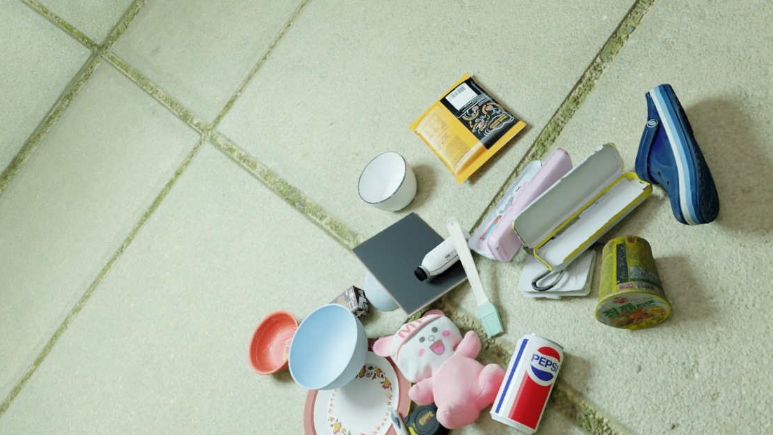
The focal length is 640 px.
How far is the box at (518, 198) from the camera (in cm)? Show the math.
Edge pixels: (565, 150), (482, 255)
Physical size across the line of sight ≈ 21.9 cm
Size in pixels = √((565 - 482)² + (255 - 150)²) = 134 px
Distance from the camera = focal length × physical size / size in pixels = 640 × 21.9 / 134 = 104.6 cm
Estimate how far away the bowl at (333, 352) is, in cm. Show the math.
Edge pixels: (328, 304), (328, 389)
Physical size across the line of sight ≈ 14.8 cm
Size in pixels = 389 - 304 = 85 px
Distance from the camera = focal length × physical size / size in pixels = 640 × 14.8 / 85 = 111.4 cm
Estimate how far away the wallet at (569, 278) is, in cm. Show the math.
Edge pixels: (519, 278), (593, 272)
Physical size across the line of sight ≈ 11.5 cm
Size in pixels = √((593 - 519)² + (278 - 272)²) = 74 px
Distance from the camera = focal length × physical size / size in pixels = 640 × 11.5 / 74 = 99.5 cm
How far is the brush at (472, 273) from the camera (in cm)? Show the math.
Edge pixels: (448, 219), (497, 335)
Physical size across the line of sight ≈ 20.7 cm
Size in pixels = √((497 - 448)² + (335 - 219)²) = 126 px
Distance from the camera = focal length × physical size / size in pixels = 640 × 20.7 / 126 = 105.1 cm
